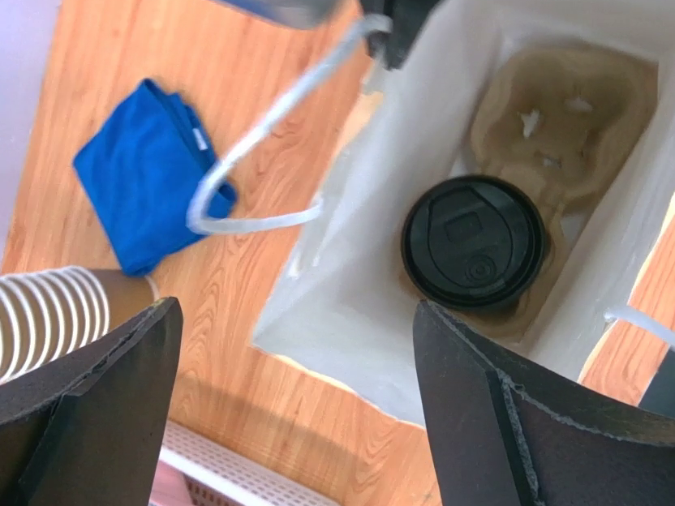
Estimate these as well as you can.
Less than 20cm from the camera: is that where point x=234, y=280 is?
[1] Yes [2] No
2
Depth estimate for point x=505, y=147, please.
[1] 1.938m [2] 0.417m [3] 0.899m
2
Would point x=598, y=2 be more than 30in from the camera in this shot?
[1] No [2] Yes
1
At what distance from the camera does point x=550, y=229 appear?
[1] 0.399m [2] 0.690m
1
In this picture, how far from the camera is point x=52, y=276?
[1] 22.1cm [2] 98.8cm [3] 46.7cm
3
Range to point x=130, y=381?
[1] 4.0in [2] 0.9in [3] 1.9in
1
